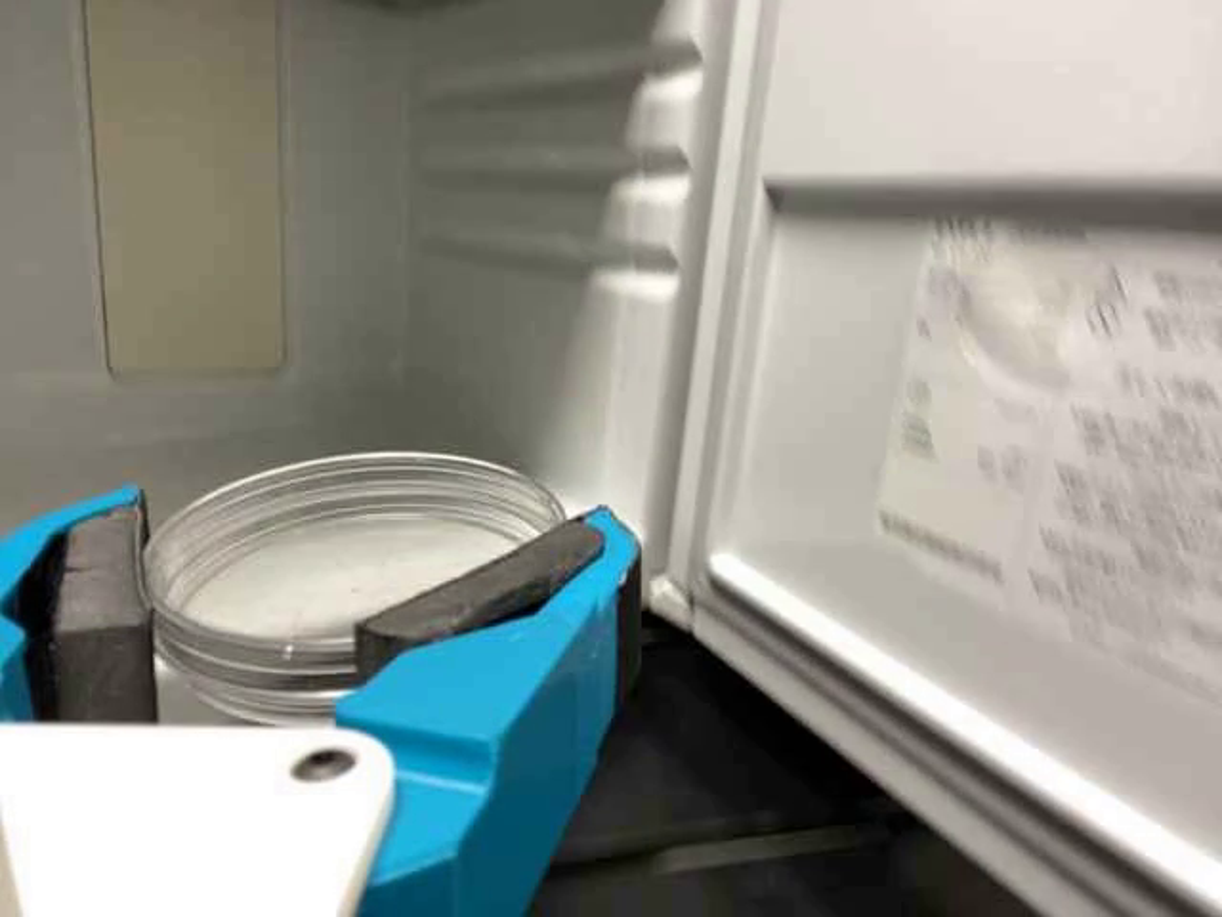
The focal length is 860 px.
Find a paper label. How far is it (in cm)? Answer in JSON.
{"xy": [1054, 467], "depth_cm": 25.1}
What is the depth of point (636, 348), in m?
0.43
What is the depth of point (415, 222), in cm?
58.3
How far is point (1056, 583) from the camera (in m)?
0.25
